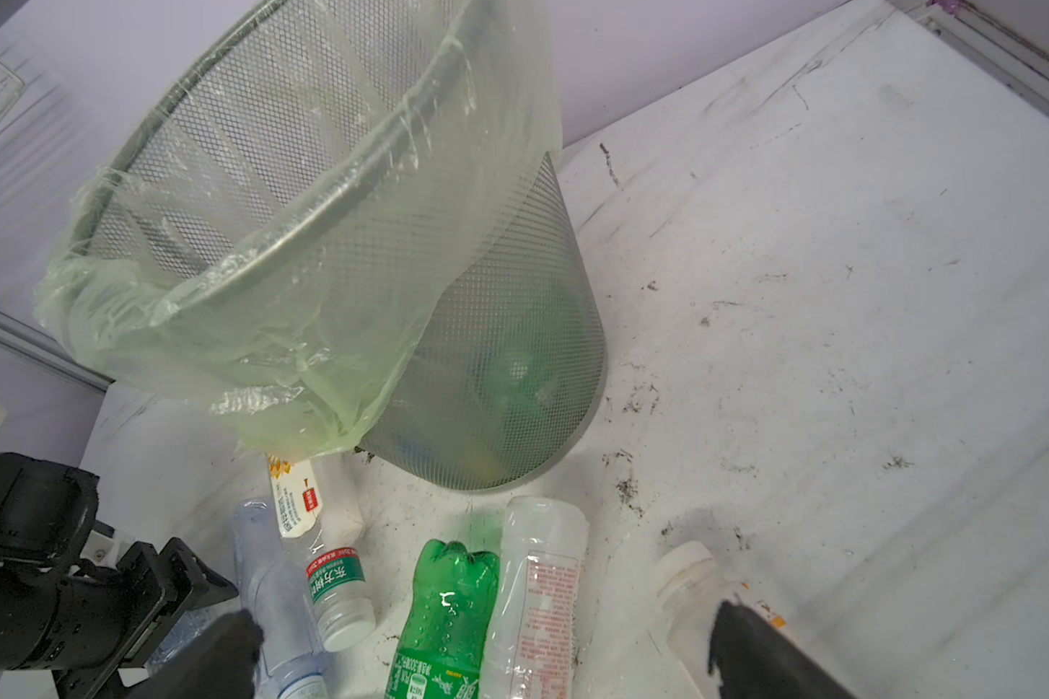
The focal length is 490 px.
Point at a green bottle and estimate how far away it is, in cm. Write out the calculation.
Pixel: (432, 684)
Opposite edges: (391, 667), (478, 679)
Span in the image = sqrt((478 - 391)^2 + (679 - 667)^2) = 88 px
Real span ≈ 5.4 cm
Distance = focal length * real span / span in the image = 490 * 5.4 / 88 = 30.1 cm
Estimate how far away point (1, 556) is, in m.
0.294
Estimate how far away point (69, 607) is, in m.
0.327
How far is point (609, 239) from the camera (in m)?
0.467
